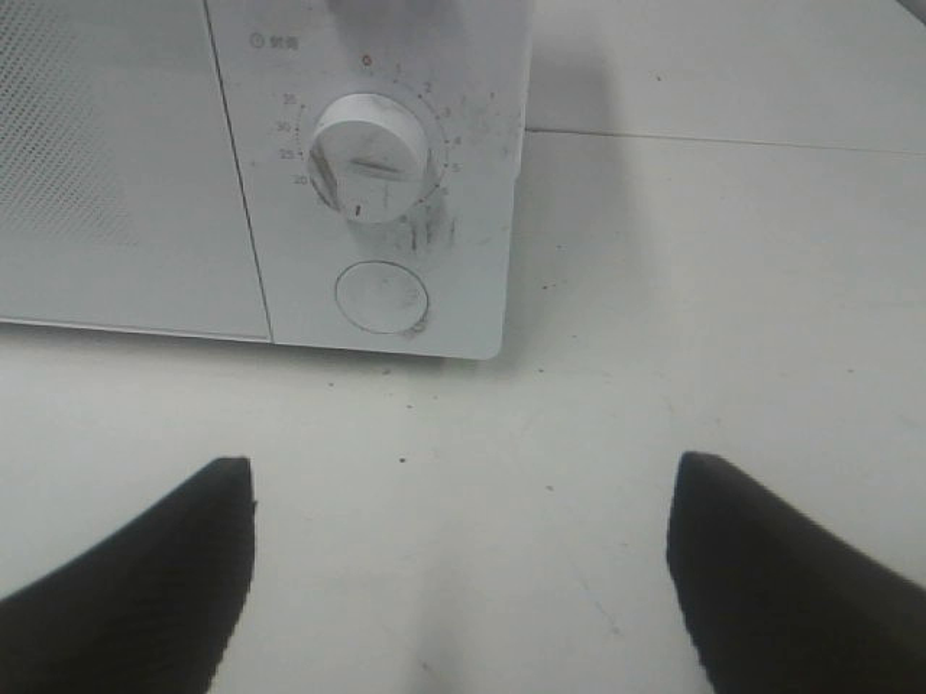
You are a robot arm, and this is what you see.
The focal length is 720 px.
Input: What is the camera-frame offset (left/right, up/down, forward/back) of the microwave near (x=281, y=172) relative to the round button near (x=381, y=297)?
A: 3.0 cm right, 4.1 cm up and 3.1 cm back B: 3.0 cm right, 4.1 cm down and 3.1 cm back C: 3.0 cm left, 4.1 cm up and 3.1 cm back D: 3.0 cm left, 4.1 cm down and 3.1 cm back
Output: C
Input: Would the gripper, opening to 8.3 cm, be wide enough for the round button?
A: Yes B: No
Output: A
